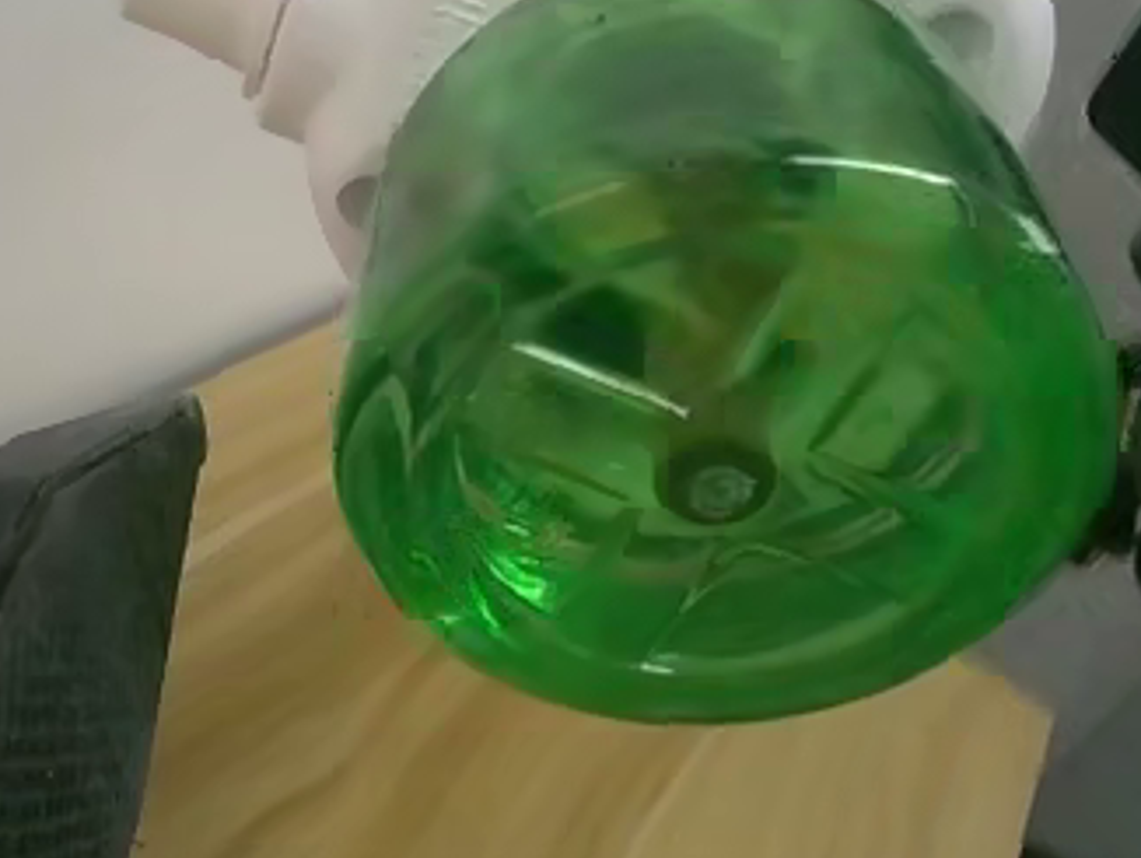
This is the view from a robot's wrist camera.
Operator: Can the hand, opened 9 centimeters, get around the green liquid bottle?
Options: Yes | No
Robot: Yes
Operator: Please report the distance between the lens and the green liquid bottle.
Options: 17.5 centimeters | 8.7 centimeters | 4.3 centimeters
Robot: 8.7 centimeters
